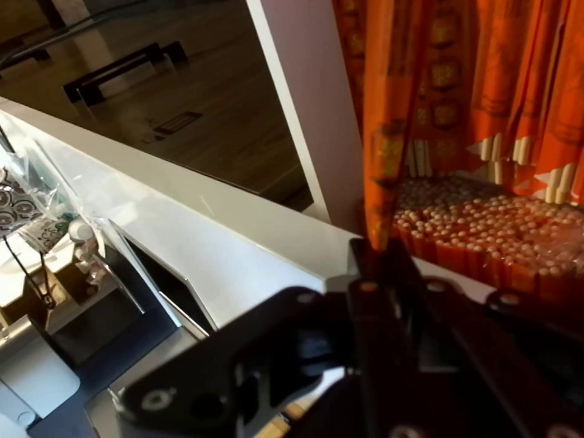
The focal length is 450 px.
Prompt: How far is the point at (138, 125) from me, looking through this camera?
Options: 63.9 centimetres | 32.1 centimetres | 16.1 centimetres
Response: 63.9 centimetres

Prompt: Is the orange packet located at (387, 133) nearer to the camera than the open drawer located at (314, 92), or the other way round?
Options: the open drawer | the orange packet
Response: the orange packet

Prompt: I need to know which is nearer the camera, the point at (34, 244) or the point at (79, 354).
Options: the point at (79, 354) | the point at (34, 244)
Response: the point at (79, 354)

Prompt: Give an estimate of the distance between the point at (520, 204) and the point at (16, 73).
Options: 209.1 centimetres | 323.0 centimetres | 87.6 centimetres | 135.3 centimetres
Response: 209.1 centimetres

